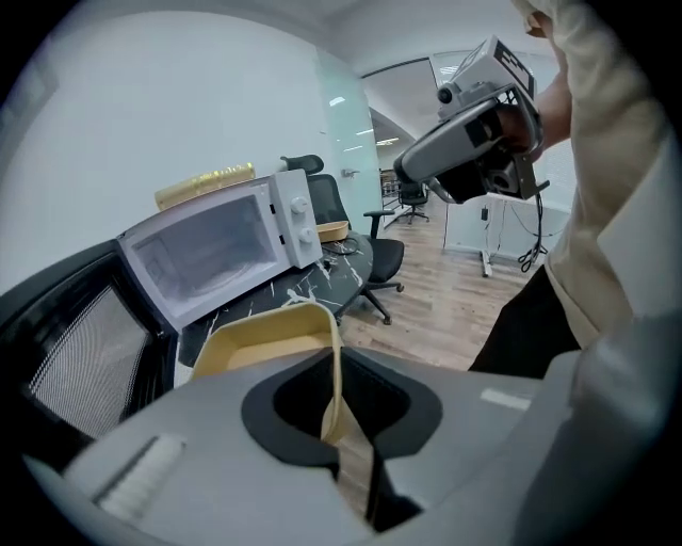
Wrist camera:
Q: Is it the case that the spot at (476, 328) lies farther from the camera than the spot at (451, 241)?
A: no
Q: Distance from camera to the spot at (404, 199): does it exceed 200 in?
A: no
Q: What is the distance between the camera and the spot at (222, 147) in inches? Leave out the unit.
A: 24.9
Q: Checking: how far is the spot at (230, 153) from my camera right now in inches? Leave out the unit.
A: 26.7
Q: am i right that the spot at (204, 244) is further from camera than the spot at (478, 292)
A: no
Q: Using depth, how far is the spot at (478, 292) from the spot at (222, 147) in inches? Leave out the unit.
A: 82.6
